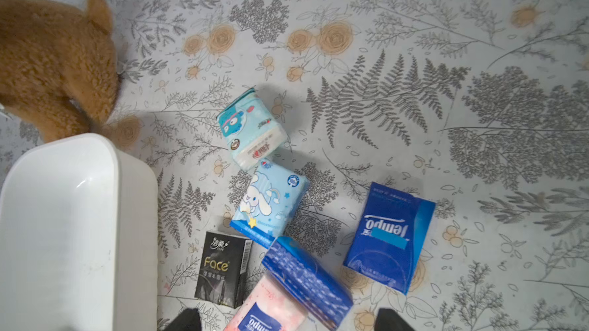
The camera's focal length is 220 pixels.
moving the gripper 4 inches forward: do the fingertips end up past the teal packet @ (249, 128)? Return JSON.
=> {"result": false}
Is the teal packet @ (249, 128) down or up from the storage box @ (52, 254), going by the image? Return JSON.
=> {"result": "up"}
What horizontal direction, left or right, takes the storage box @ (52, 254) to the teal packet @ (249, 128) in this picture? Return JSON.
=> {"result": "right"}
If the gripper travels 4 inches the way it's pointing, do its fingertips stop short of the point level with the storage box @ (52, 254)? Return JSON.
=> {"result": true}
